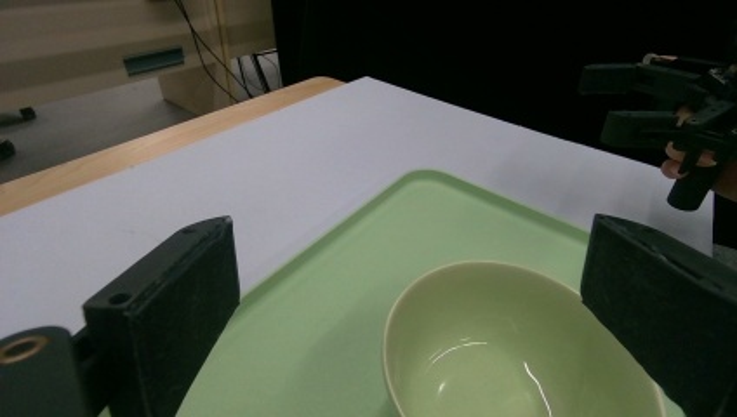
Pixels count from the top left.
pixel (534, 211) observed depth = 13.7 in
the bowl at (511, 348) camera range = 8.9 in
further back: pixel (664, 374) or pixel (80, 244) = pixel (80, 244)
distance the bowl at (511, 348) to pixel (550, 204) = 7.9 in
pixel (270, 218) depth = 13.3 in
